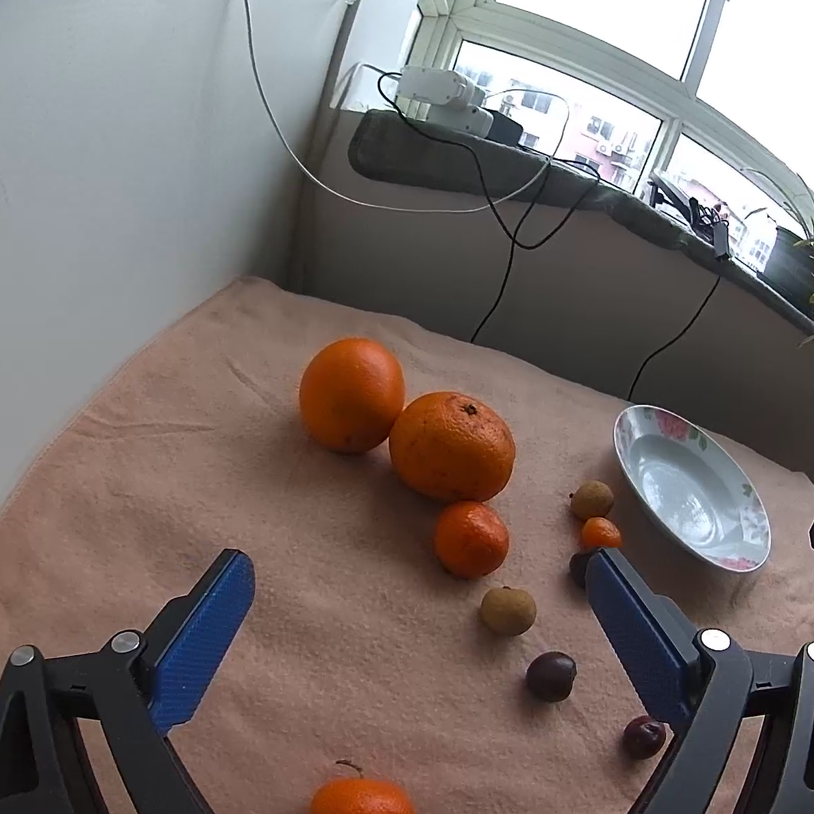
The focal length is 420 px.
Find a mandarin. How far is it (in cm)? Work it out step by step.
Pixel: (471, 538)
Edges: (471, 501), (471, 579)
Span in the image = 579 - 501 = 78 px
Actual span ≈ 4.0 cm
Distance from the camera = focal length * actual span / span in the image = 420 * 4.0 / 78 = 21.5 cm
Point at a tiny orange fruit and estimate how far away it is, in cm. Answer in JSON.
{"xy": [599, 533], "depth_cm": 23.9}
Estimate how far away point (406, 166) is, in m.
0.419
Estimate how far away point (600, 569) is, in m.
0.100
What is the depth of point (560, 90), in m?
0.868
